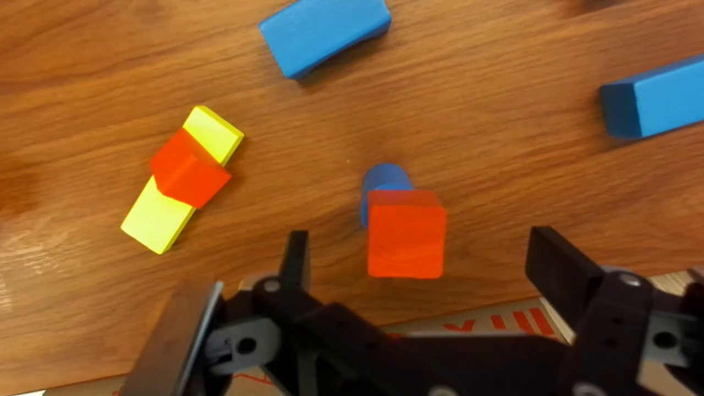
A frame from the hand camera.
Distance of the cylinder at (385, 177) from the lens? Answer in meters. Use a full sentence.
The cylinder at (385, 177) appears at a camera distance of 0.19 meters.
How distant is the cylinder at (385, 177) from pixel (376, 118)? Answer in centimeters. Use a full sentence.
Taking depth into account, pixel (376, 118) and the cylinder at (385, 177) are 5 centimeters apart.
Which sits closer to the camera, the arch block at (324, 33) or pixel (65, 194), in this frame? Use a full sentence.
In the depth comparison of the arch block at (324, 33) and pixel (65, 194), the closer one is the arch block at (324, 33).
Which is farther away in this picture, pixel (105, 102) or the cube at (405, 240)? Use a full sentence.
Seen from the camera, of pixel (105, 102) and the cube at (405, 240) the further one is pixel (105, 102).
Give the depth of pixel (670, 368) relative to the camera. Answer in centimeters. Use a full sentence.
Along the camera's viewing axis, pixel (670, 368) is 12 centimeters out.
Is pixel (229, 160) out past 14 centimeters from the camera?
yes
